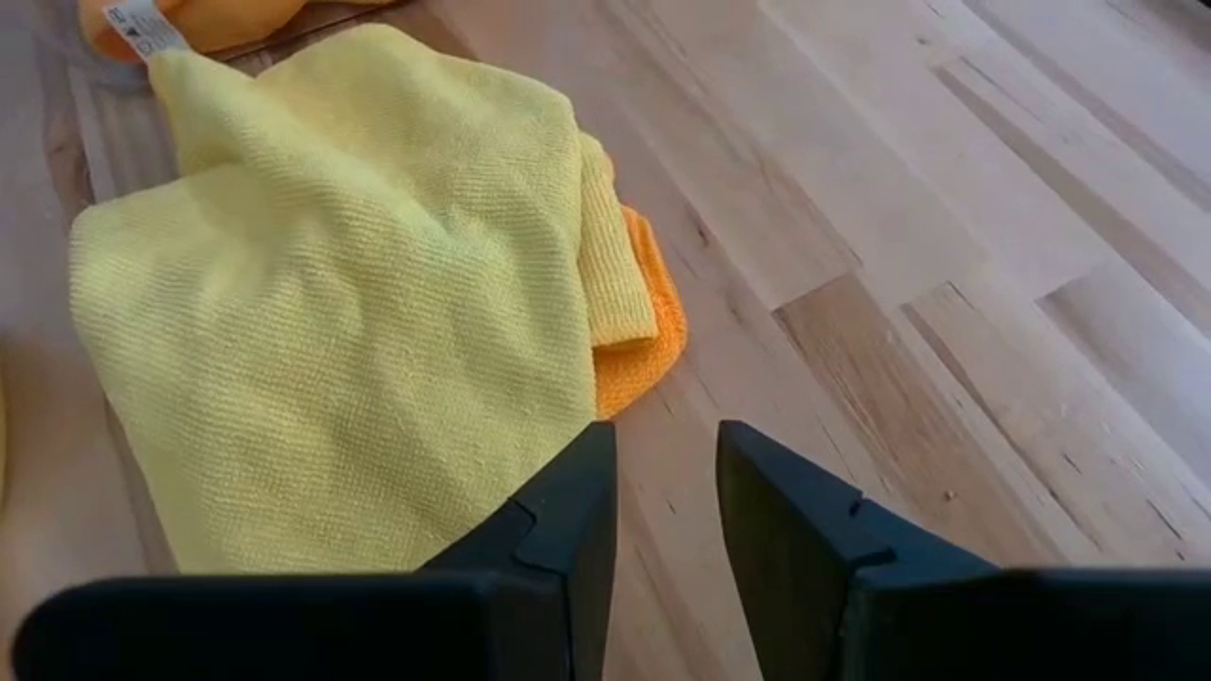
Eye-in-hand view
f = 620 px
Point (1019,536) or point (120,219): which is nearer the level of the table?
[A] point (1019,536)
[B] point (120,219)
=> [A] point (1019,536)
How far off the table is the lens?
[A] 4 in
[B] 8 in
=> [B] 8 in
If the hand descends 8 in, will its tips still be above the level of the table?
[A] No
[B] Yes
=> [A] No
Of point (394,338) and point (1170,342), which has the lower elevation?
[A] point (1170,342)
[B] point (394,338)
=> [A] point (1170,342)
